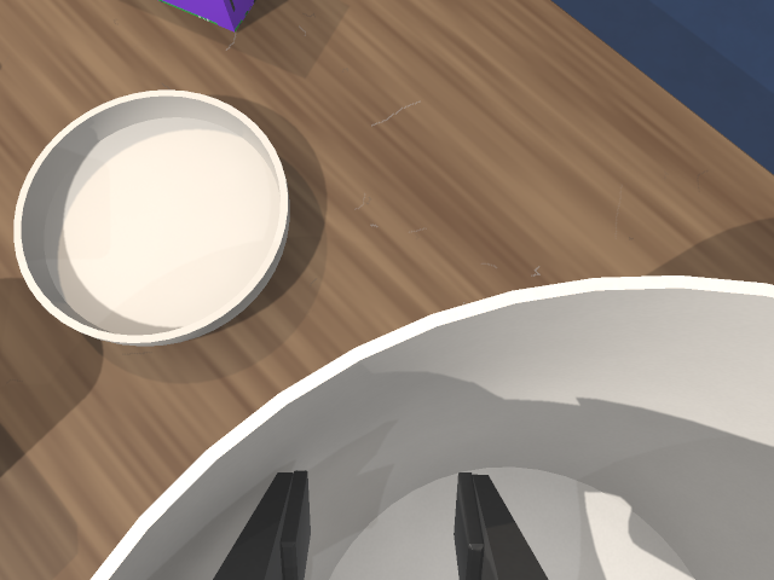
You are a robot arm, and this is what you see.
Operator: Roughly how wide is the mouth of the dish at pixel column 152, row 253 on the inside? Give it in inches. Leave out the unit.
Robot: 3.1
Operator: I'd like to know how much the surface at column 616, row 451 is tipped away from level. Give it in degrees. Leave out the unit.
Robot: 75
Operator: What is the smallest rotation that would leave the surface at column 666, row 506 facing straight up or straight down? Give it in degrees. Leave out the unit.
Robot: 70
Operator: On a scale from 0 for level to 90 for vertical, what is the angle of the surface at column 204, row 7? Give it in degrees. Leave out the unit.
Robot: 90
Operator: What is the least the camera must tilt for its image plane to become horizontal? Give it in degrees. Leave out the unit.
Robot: 17
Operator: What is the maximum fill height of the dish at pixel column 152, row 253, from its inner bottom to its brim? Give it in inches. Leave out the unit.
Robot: 0.4
